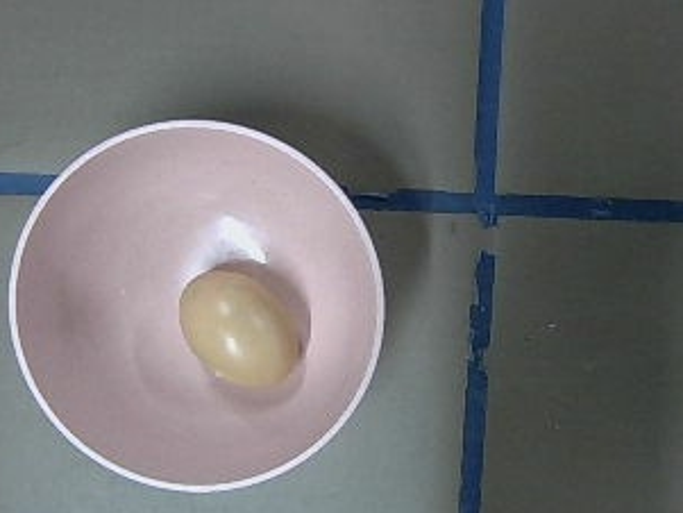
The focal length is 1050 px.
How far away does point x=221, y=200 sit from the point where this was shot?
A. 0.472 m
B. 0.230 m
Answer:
A
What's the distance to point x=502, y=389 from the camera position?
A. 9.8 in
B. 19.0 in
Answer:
B
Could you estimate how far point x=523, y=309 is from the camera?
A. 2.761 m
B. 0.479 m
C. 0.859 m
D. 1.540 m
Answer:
B
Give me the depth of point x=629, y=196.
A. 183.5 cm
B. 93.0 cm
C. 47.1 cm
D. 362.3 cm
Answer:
C
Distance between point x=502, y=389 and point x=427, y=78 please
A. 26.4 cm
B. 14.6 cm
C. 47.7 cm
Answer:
B
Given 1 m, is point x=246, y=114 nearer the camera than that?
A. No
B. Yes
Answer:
B
